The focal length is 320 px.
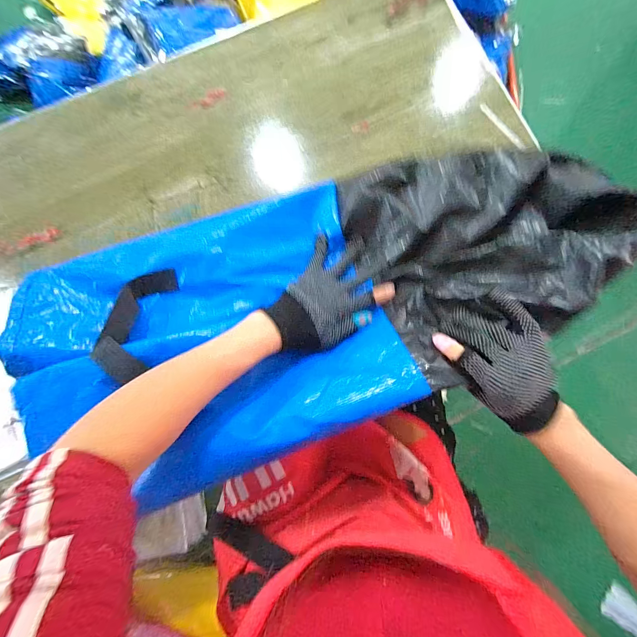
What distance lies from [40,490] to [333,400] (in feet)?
0.80

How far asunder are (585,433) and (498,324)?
5.51 inches

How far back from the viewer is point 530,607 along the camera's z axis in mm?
200

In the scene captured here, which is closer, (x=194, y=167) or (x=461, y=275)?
(x=461, y=275)

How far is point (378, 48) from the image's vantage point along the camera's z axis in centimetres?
50.4

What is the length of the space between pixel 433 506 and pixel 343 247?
1.224ft

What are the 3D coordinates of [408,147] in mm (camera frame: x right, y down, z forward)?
(135, -253, 463)

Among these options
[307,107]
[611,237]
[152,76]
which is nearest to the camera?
[611,237]

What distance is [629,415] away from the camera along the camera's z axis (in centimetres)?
80.5

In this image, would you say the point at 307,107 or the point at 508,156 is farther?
the point at 307,107

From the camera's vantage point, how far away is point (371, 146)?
470mm

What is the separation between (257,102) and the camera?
51.3 cm

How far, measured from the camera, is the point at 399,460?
44.8 cm

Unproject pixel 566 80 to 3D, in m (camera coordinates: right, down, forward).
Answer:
(0.789, -0.754, 0.957)

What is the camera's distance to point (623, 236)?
31.1 centimetres

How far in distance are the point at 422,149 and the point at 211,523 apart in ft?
2.09

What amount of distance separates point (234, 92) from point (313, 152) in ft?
0.58

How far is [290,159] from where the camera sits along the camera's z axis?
487 mm

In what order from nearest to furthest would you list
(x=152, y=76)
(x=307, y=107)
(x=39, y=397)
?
(x=39, y=397) → (x=307, y=107) → (x=152, y=76)

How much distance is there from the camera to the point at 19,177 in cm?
56.3

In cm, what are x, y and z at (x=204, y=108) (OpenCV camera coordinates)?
(-18.4, -34.1, 53.0)

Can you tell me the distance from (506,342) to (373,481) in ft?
0.90

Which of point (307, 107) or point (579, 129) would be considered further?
point (579, 129)
